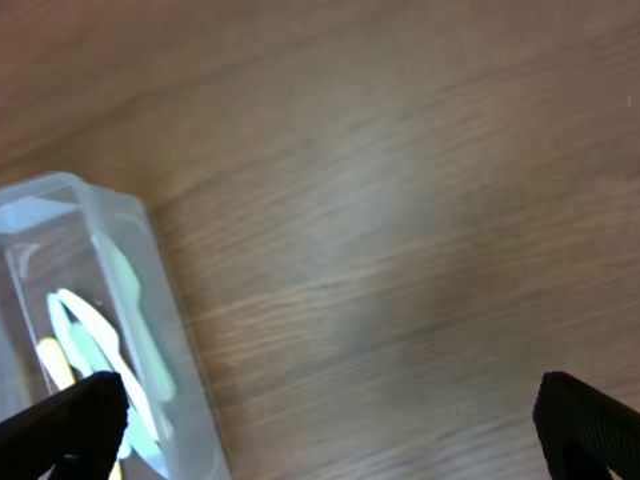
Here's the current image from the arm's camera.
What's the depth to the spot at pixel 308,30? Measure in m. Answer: Somewhere near 0.386 m.
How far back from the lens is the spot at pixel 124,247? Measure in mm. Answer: Roughly 354 mm from the viewpoint.
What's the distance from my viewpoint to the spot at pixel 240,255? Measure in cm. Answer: Its depth is about 40.2 cm.
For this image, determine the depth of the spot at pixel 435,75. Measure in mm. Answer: I'd say 368 mm.
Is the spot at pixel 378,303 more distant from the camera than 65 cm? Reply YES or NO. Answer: NO
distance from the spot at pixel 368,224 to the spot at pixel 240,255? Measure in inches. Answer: I'd say 4.8 in.
